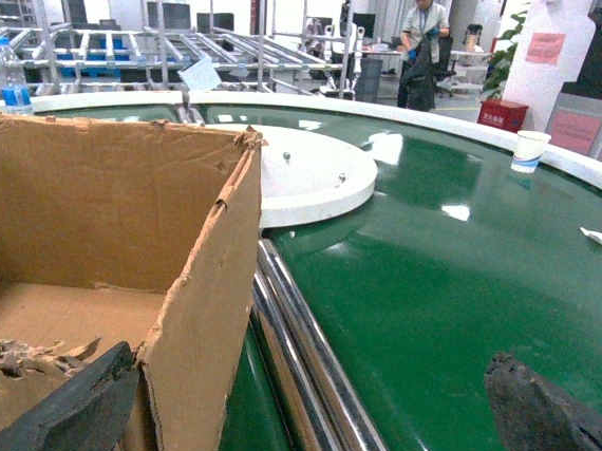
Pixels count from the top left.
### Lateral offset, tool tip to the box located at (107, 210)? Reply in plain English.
From here, 18.6 cm left.

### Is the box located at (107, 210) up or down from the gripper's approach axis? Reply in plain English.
You'd move down.

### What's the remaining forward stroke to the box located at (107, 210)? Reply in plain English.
Something like 32.9 cm.

